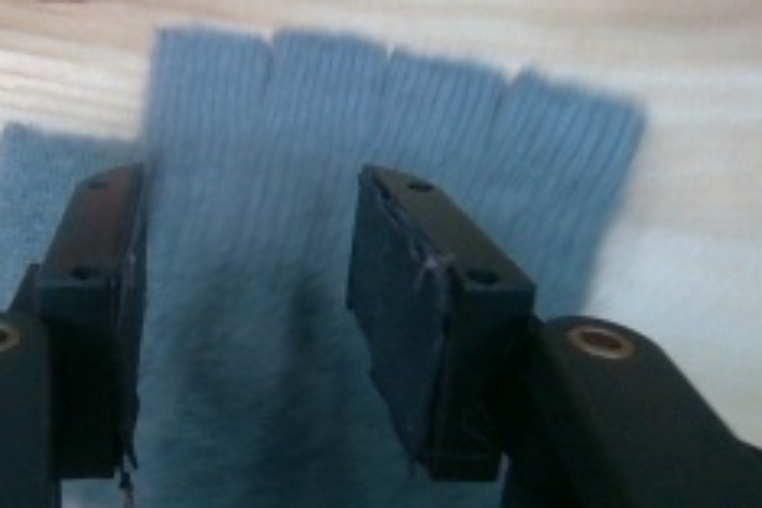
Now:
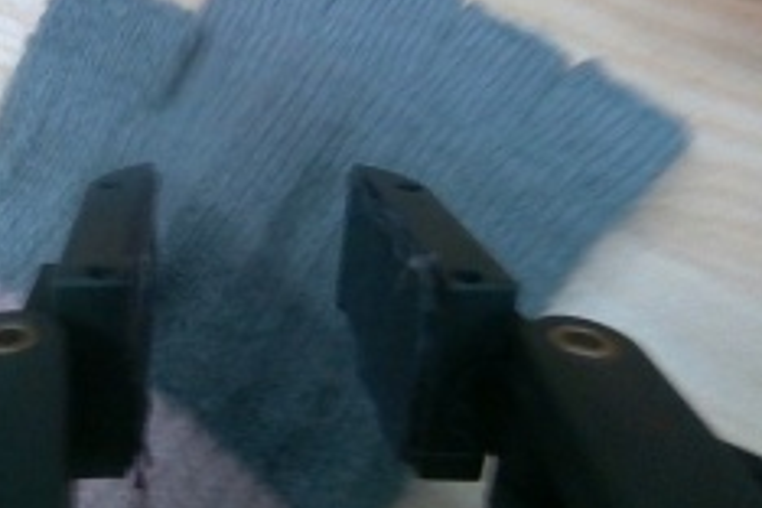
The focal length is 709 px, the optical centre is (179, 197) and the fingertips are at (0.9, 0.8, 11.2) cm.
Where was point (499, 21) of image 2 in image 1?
[427, 58]
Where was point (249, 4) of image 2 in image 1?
[187, 117]
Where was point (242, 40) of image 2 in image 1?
[193, 155]
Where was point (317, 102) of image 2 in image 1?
[287, 193]
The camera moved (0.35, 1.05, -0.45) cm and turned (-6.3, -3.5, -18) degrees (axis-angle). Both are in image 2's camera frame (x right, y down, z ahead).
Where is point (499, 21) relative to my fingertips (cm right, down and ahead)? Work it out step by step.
In image 1: (427, 58)
Lens distortion: small
Without the rotation = (427, 58) rotated by (6.3, 3.5, 18) degrees = (527, 67)
Disparity in y = 67 − 21 = 46 px
Pixels from centre = 67 − 197 = -130 px
Depth = (focal length × move down − pixels from centre × move ahead) ÷ disparity = (709 × 1.05 − (-130) × (-0.45)) ÷ 46 = (744.45 − 58.5) ÷ 46 = 685.95 ÷ 46 = 14.9 cm
Right of the camera = (x − centre x) × depth ÷ focal length = (499 − 179) × 14.9 ÷ 709 = 6.7 cm
Down from the camera = (y − centre y) × depth ÷ focal length = (21 − 197) × 14.9 ÷ 709 = -3.7 cm
From the fingertips = (right, down, depth) − fingertips = (6.7, -3.7, 14.9) − (0.9, 0.8, 11.2) = (5.8, -4.5, 3.7) cm
Between the fingers? no
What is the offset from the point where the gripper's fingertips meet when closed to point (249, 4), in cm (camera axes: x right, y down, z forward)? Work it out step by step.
In image 1: (187, 117)
Lens distortion: small
Without the rotation = (187, 117) rotated by (6.3, 3.5, 18) degrees = (268, 51)
Disparity in y = 51 − 4 = 47 px
Pixels from centre = 51 − 197 = -146 px
Depth = (focal length × move down − pixels from centre × move ahead) ÷ disparity = (709 × 1.05 − (-146) × (-0.45)) ÷ 47 = (744.45 − 65.7) ÷ 47 = 678.75 ÷ 47 = 14.4 cm
Right of the camera = (x − centre x) × depth ÷ focal length = (249 − 179) × 14.4 ÷ 709 = 1.4 cm
Down from the camera = (y − centre y) × depth ÷ focal length = (4 − 197) × 14.4 ÷ 709 = -3.9 cm
From the fingertips = (right, down, depth) − fingertips = (1.4, -3.9, 14.4) − (0.9, 0.8, 11.2) = (0.5, -4.7, 3.2) cm
Between the fingers? no
